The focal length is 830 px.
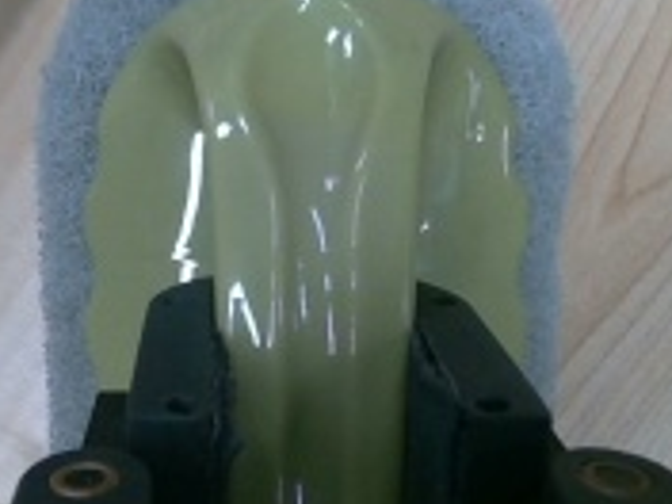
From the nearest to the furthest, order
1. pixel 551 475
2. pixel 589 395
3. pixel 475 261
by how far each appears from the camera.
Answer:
pixel 551 475 < pixel 475 261 < pixel 589 395

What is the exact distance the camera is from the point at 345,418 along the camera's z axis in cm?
8.9

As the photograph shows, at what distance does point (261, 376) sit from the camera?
0.089 meters

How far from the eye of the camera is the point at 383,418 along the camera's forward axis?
0.297 ft

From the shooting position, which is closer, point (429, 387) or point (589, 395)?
point (429, 387)

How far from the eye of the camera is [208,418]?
0.074 meters

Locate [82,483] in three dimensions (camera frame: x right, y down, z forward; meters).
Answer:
(-0.023, 0.021, 0.070)

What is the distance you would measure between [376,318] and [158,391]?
2.5cm

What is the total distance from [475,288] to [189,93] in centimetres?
5.4

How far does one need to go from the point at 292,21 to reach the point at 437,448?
0.048 m

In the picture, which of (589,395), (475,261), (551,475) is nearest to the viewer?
(551,475)

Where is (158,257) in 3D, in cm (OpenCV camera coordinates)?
(-2.4, 0.1, 11.0)

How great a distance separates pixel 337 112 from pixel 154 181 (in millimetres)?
28

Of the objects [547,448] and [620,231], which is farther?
[620,231]

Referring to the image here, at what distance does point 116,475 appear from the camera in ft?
0.231

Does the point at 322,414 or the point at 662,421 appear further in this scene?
the point at 662,421

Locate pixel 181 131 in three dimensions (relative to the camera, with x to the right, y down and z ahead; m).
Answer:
(-0.019, -0.015, 0.102)

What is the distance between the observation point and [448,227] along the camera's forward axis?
0.403 ft

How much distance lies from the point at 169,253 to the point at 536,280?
0.246 feet

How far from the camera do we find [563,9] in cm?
18.1

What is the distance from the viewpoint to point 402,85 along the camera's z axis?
0.306ft

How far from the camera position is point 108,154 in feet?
0.360

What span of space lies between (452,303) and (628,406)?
0.310 ft
